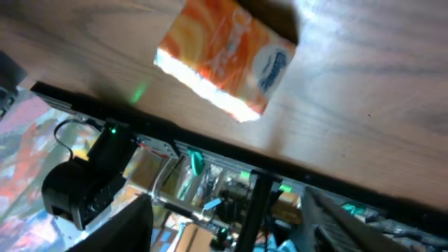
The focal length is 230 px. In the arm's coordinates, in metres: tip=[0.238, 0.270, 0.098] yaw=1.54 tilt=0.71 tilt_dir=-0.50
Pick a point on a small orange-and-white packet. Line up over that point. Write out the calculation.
Small orange-and-white packet: pixel (224, 59)
Where the gripper would land: (260, 106)
Offset right in the image ≈ -0.024 m
Offset up in the image ≈ 0.015 m
Image right, in the arm's axes = (cos(yaw), sin(yaw)) = (cos(1.54), sin(1.54)) = (0.031, 1.000)
Image up, in the arm's axes = (-sin(yaw), cos(yaw)) = (-1.000, 0.031)
Move = offset right × image right + offset up × image up = -0.024 × (0.031, 1.000) + 0.015 × (-1.000, 0.031) = (-0.016, -0.024) m
Goal = tip + move = (0.238, 0.270) + (-0.016, -0.024) = (0.222, 0.246) m
Length of the move = √((-0.016)² + (-0.024)²) = 0.029 m
Lined up already (within 0.02 m)? 0.029 ≥ 0.02, so no
